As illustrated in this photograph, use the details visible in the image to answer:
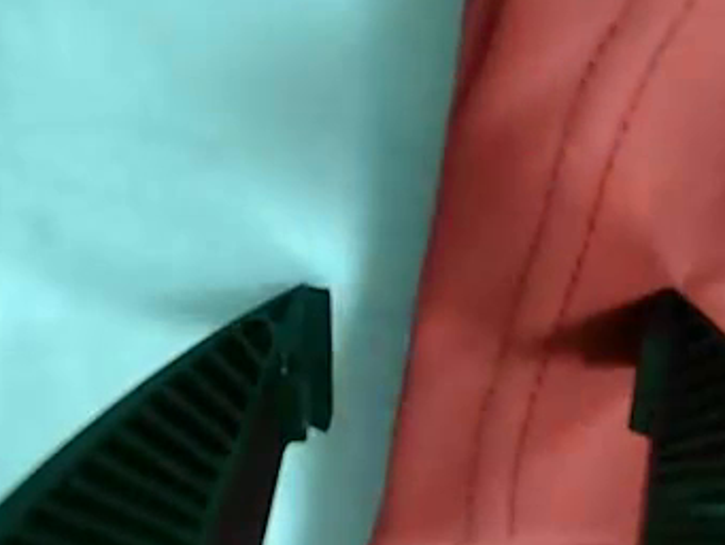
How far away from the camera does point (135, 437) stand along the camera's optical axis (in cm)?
10.1

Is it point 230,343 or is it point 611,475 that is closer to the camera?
point 230,343

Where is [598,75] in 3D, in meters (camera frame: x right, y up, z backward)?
(0.027, 0.023, -0.109)

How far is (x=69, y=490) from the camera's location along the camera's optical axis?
9.4cm

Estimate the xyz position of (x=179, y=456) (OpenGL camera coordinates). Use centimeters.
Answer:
(-1.8, -1.8, -9.9)

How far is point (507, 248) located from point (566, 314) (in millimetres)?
13

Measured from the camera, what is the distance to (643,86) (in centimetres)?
11.0

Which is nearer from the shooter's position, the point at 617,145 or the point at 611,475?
the point at 617,145

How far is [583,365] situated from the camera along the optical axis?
131mm

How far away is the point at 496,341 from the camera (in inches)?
5.05

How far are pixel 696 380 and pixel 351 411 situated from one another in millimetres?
52

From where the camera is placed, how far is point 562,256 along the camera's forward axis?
0.121 meters

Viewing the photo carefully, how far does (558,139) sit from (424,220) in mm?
21

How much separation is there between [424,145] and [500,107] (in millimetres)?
11

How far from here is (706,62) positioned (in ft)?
0.361

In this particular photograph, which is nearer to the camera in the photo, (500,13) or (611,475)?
(500,13)

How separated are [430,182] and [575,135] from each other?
0.019 m

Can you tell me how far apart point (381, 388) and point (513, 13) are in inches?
2.31

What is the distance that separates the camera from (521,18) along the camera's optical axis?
0.351ft

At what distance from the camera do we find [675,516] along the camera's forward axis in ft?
0.302

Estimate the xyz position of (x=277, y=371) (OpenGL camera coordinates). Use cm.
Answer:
(-1.0, -1.1, -11.4)
